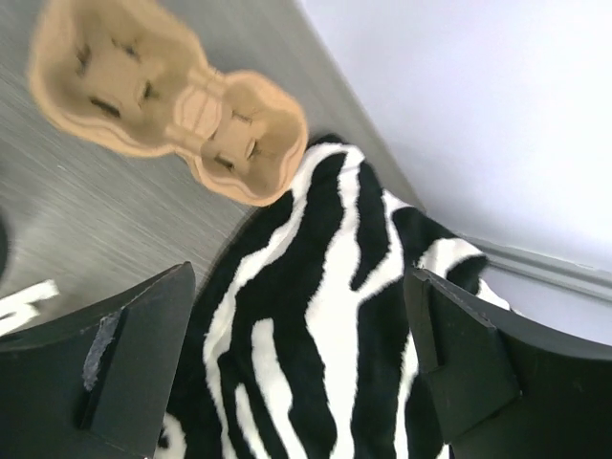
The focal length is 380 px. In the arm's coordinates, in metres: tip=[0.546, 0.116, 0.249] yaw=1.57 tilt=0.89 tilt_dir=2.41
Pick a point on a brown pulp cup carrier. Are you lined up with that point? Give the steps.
Brown pulp cup carrier: at (121, 76)
Going straight down, the gripper lands at: (133, 194)
Error right in the picture ≈ -0.004 m
Error up in the picture ≈ 0.094 m
Picture right, in the arm's axes = (cos(yaw), sin(yaw)) = (cos(1.57), sin(1.57)) = (0.001, 1.000)
Picture up, in the arm's axes = (-sin(yaw), cos(yaw)) = (-1.000, 0.001)
Move = error right × picture right + error up × picture up = -0.004 × (0.001, 1.000) + 0.094 × (-1.000, 0.001) = (-0.094, -0.004) m
Goal = tip + move = (0.546, 0.116) + (-0.094, -0.004) = (0.452, 0.112) m
Distance to move = √((-0.094)² + (-0.004)²) = 0.094 m
Lined up (within 0.02 m)? 0.094 ≥ 0.02, so no
